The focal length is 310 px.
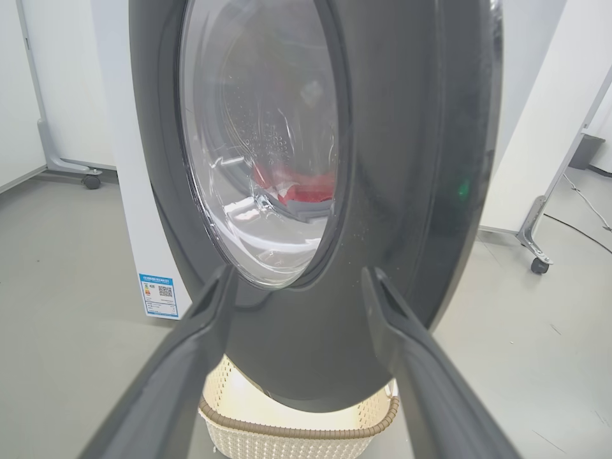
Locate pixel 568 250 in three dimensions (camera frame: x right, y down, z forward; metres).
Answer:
(1.107, 0.087, 1.288)

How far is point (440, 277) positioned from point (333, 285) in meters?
0.065

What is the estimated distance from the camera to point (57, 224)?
0.935 meters

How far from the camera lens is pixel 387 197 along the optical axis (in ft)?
0.422

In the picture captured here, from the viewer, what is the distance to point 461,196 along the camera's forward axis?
10.8cm

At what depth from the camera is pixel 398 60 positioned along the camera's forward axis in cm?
11.4

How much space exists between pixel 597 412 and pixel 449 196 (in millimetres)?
852

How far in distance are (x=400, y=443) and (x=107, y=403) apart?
1.630 ft

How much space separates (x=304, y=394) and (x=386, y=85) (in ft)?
0.635

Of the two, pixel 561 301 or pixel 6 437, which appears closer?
pixel 6 437

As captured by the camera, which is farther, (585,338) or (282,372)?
(585,338)

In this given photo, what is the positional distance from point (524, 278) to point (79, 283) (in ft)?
4.344

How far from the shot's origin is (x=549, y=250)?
126.1cm

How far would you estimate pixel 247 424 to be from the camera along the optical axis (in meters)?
0.358

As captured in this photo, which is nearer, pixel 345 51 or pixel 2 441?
pixel 345 51

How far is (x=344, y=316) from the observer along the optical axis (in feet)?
0.561

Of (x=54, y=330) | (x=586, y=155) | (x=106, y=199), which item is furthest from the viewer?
(x=586, y=155)

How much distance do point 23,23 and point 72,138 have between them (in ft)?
1.148

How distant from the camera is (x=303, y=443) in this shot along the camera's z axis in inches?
14.62

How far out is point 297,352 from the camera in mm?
205

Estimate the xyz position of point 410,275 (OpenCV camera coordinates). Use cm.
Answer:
(4.3, 1.9, 12.6)

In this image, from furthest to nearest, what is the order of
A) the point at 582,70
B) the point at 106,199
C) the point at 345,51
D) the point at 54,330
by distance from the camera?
the point at 106,199 > the point at 582,70 > the point at 54,330 > the point at 345,51

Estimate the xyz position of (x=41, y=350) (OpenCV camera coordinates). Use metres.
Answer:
(-0.502, 0.229, 0.564)
